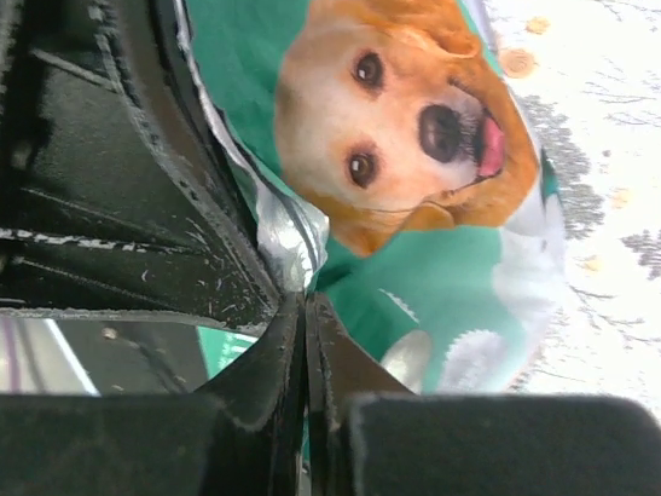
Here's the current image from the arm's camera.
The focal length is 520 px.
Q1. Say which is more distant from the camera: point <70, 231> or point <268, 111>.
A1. point <268, 111>

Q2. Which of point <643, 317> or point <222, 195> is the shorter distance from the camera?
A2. point <222, 195>

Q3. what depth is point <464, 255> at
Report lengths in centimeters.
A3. 22.0

